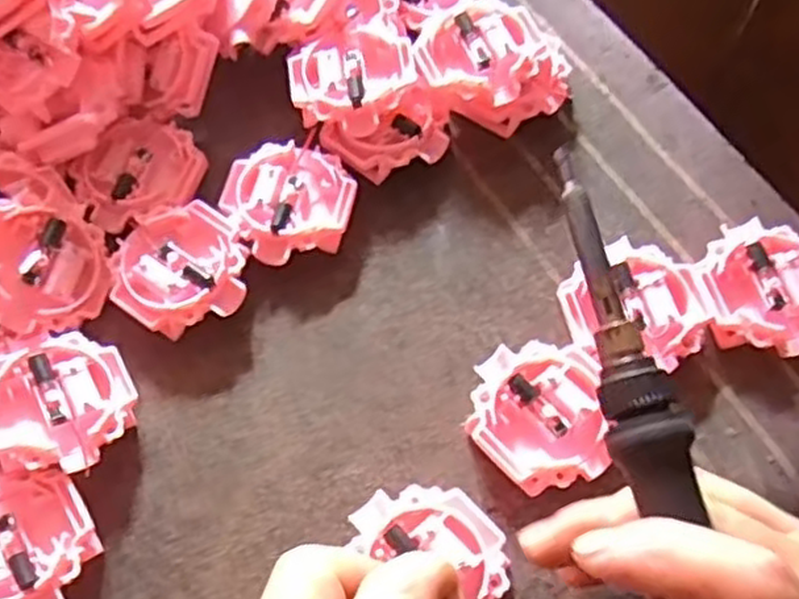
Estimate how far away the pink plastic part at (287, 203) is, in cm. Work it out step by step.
Edges: (218, 203), (355, 203)
Actual size ≈ 5.7 cm
Apparent size = 355 - 218 = 137 px
Focal length ≈ 800 px
Distance from the camera = focal length × actual size / apparent size = 800 × 5.7 / 137 = 33.3 cm
